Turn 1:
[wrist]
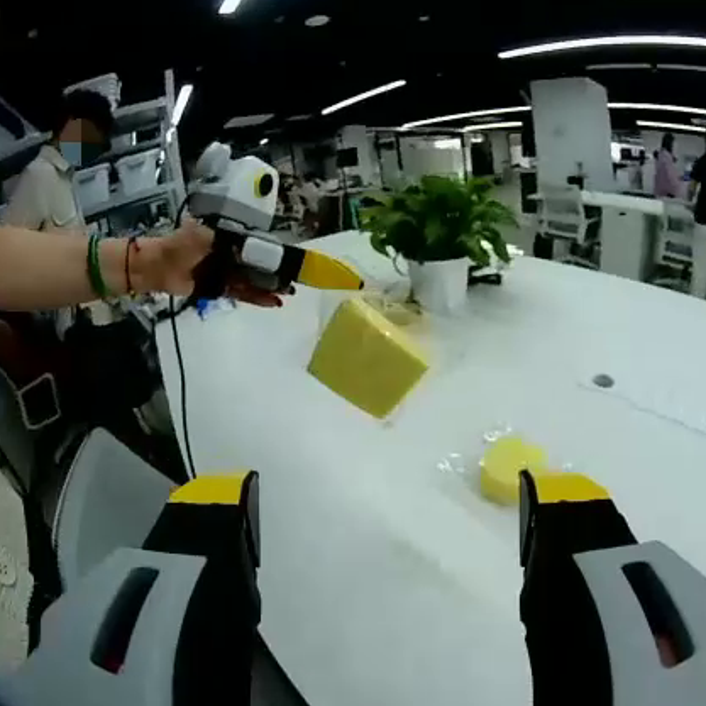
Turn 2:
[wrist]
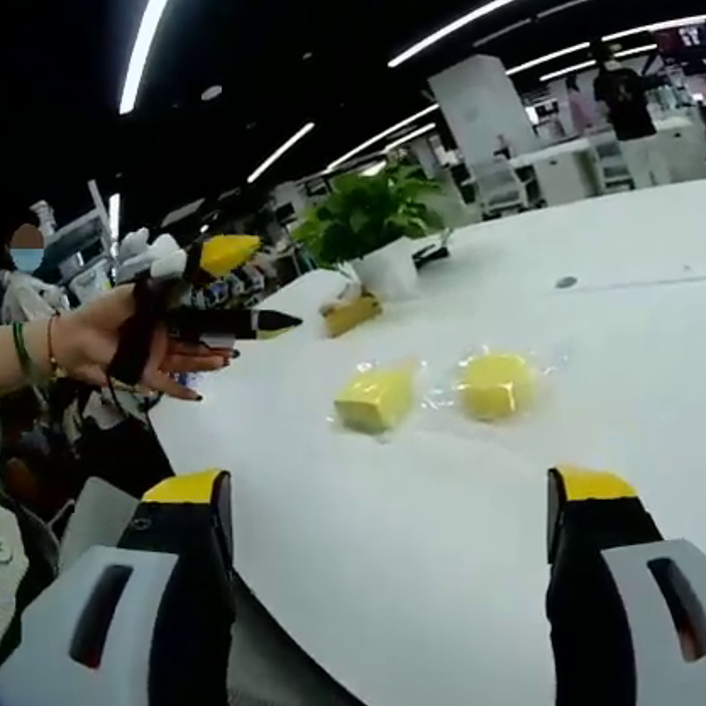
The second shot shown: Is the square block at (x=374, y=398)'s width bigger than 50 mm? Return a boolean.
true

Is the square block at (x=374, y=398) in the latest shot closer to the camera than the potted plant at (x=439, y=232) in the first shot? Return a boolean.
true

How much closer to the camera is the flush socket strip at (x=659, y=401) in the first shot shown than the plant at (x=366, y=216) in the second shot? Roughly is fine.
325 mm

